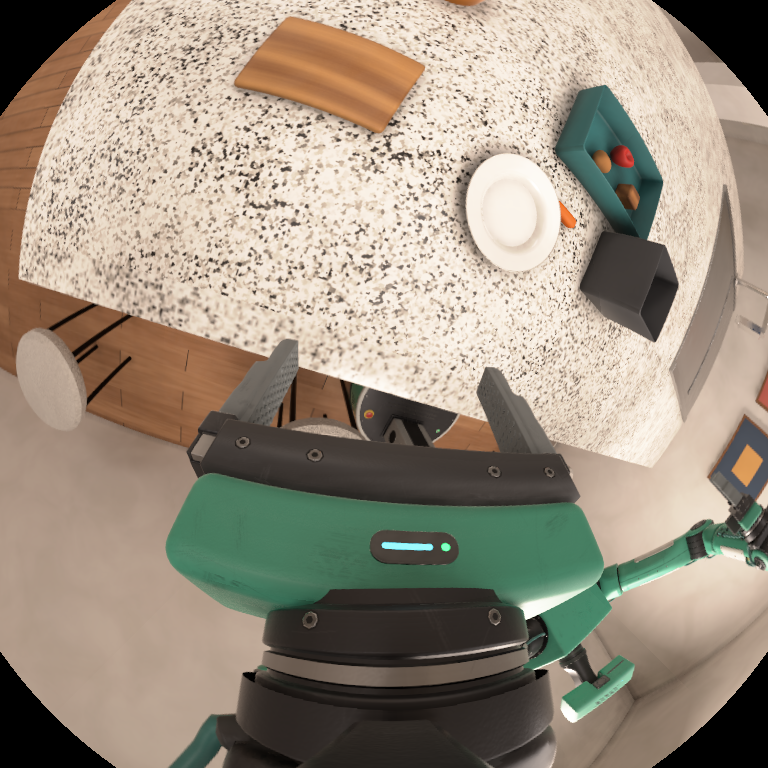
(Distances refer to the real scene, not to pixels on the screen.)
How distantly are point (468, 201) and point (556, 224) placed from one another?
149 mm

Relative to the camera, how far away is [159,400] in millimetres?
1257

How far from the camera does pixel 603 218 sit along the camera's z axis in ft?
1.071

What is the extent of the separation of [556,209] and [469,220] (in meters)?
0.150

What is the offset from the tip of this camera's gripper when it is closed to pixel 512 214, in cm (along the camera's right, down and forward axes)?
(16.3, -21.2, 13.2)

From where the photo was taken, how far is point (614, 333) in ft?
1.538

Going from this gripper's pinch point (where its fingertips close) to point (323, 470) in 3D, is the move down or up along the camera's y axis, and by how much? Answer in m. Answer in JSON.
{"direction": "down", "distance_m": 0.032}

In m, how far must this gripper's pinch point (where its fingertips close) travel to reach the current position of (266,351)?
0.214

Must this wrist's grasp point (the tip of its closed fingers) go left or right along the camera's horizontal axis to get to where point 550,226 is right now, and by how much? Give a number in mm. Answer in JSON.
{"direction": "right", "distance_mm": 225}

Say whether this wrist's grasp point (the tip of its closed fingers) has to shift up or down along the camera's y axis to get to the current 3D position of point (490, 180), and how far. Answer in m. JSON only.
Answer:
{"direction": "up", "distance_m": 0.233}

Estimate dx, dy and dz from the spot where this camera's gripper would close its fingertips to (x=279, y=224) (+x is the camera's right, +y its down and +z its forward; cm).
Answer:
(-11.5, -15.8, 8.7)

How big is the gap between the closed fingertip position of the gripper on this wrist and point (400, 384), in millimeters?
227

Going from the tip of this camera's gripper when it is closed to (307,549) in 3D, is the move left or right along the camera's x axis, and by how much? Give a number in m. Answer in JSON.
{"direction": "left", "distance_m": 0.020}

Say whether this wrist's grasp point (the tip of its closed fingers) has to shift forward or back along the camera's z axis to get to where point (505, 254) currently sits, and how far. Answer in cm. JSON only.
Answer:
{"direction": "forward", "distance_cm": 14.6}

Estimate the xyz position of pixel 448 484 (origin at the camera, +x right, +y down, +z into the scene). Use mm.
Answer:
(17, 26, 69)

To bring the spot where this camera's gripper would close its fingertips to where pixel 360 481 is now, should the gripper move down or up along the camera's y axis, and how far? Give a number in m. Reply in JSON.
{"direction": "down", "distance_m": 0.034}

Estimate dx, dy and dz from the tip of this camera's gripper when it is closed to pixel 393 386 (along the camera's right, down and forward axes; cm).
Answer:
(0.8, 1.3, 22.5)

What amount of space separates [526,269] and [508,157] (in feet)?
0.499

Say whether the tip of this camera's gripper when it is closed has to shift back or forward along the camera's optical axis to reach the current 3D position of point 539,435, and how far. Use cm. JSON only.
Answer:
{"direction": "back", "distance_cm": 5.3}

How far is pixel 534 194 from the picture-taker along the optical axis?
0.281 metres
